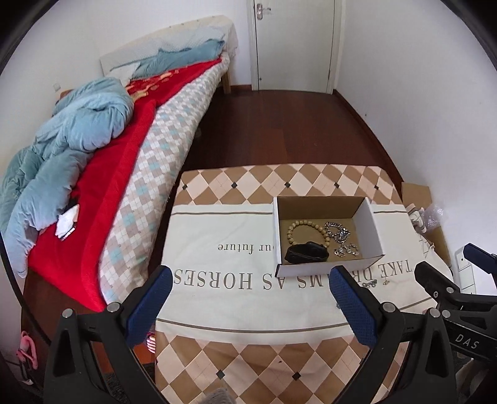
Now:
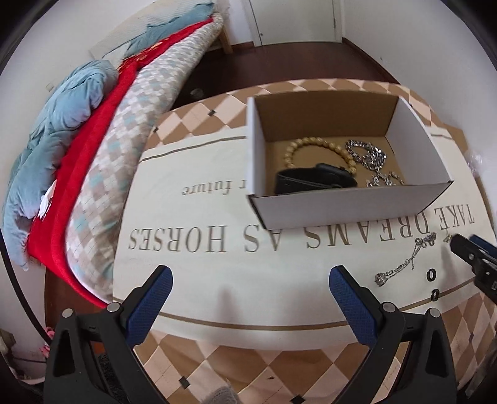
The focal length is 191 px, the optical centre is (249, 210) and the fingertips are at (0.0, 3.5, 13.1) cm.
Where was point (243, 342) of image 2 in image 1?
[262, 341]
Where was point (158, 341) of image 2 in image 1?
[202, 347]
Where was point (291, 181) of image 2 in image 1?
[295, 255]
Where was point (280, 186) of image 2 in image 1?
[289, 257]
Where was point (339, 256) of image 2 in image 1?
[316, 293]
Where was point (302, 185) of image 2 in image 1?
[301, 257]
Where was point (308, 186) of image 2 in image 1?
[304, 258]
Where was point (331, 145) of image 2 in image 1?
[316, 226]
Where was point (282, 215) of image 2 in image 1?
[289, 272]
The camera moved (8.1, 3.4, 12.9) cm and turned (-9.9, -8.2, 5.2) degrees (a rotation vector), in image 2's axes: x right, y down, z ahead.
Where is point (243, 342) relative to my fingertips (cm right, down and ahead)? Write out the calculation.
Same point in image 1: (262, 341)
Lens distortion: too large to triangulate
Depth by eye ≈ 14.7 cm
Right of the camera ≈ -0.6 cm
Down from the camera ≈ 12.3 cm
Offset = (right, down, depth) - fingertips = (-0.6, 12.3, 14.7) - (0.0, 3.5, 13.1) = (-0.6, 8.8, 1.6) cm
Is that point where the fingertips would close? no
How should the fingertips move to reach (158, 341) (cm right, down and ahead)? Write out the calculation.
Same point in image 1: (202, 347)
Lens distortion: too large to triangulate
Depth by eye ≈ 16.0 cm
Right of the camera ≈ -10.3 cm
Down from the camera ≈ 14.7 cm
Offset = (right, down, depth) - fingertips = (-10.3, 14.7, 16.0) - (0.0, 3.5, 13.1) = (-10.3, 11.2, 2.9) cm
Is that point where the fingertips would close? no
